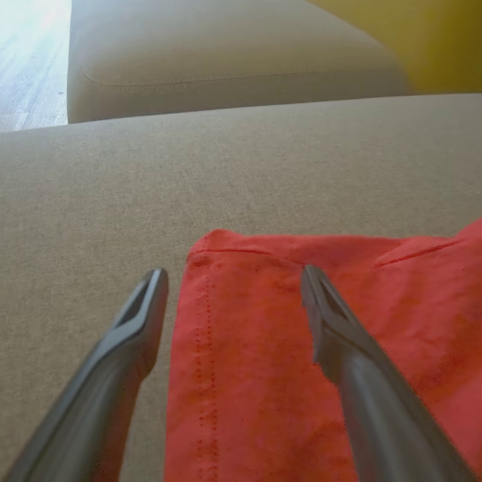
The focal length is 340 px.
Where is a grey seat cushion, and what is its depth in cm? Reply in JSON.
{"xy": [185, 48], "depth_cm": 50.9}
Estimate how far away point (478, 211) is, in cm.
21.0
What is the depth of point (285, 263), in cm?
15.7
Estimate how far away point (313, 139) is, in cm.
27.3
